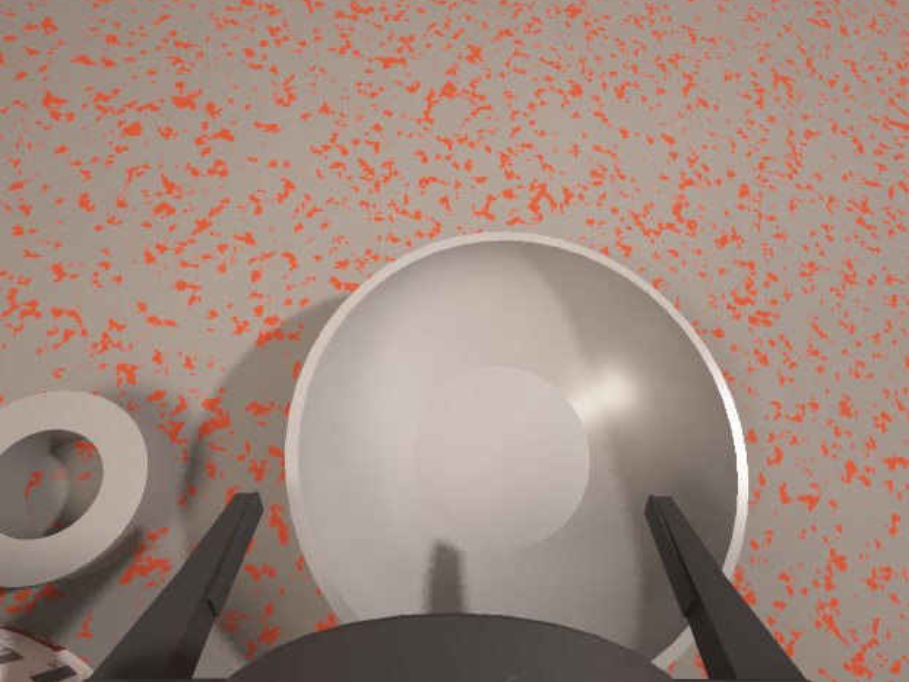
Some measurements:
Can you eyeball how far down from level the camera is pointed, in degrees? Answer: 69 deg
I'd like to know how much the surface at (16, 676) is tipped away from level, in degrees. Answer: 81 deg
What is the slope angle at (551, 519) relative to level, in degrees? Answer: 0 deg
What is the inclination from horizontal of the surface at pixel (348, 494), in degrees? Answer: 44 deg
